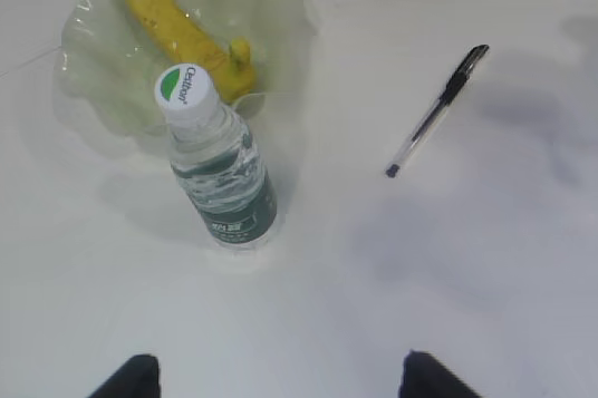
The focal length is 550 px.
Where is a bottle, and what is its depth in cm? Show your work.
Pixel: (216, 162)
Opposite edges: (175, 173), (252, 139)
Span in the image = √((252 − 175)² + (173 − 139)²) = 84 px
Physical span ≈ 5.3 cm
Distance from the camera = focal length × physical span / span in the image = 550 × 5.3 / 84 = 34.7 cm
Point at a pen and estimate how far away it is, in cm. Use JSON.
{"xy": [460, 77], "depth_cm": 47.5}
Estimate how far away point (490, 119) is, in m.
0.462
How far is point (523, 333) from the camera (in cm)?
39.0
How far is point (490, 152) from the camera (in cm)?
45.0
